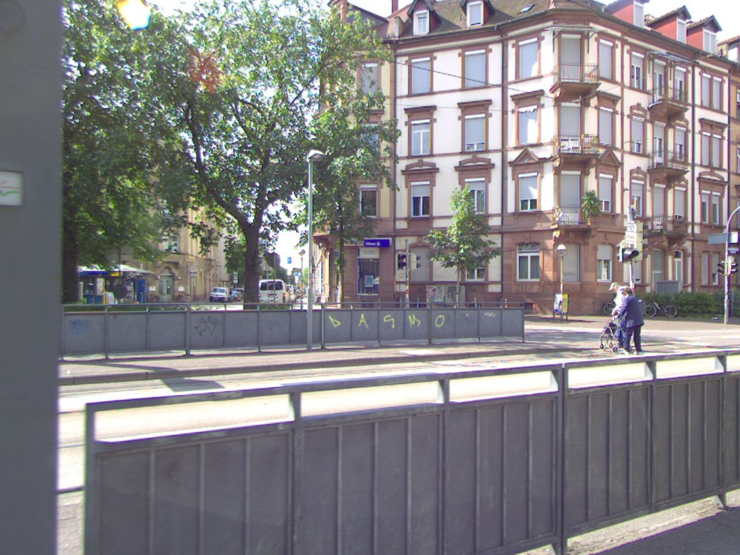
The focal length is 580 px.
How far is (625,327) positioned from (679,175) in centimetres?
2651

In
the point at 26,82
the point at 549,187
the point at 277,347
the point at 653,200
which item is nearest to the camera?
the point at 26,82

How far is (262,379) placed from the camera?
9.05 metres

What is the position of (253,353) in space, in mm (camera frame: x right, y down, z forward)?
(-2161, 1366, 10914)

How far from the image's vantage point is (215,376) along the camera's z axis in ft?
30.6

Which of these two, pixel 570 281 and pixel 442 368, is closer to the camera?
pixel 442 368

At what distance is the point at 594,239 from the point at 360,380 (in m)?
26.3

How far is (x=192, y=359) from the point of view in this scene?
9805 mm

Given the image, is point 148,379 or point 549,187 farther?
point 549,187

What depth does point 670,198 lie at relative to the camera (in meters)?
34.9

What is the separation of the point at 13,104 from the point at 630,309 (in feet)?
45.0

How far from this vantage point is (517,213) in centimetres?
3206

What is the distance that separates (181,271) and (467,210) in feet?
152

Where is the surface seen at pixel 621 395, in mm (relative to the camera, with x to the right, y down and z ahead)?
(3396, 1534, 7636)

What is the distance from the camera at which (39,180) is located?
1.79 meters

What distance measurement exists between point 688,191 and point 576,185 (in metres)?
9.96

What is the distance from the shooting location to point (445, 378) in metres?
9.07

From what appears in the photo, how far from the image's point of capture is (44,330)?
6.04 feet

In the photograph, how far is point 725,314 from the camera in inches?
1151

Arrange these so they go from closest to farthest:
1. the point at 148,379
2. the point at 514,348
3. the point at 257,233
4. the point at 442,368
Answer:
the point at 148,379 → the point at 442,368 → the point at 514,348 → the point at 257,233

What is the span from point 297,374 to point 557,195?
25.2 metres

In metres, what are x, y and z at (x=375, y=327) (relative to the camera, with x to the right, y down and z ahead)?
(0.13, 1.12, 13.41)

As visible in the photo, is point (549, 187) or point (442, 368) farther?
point (549, 187)
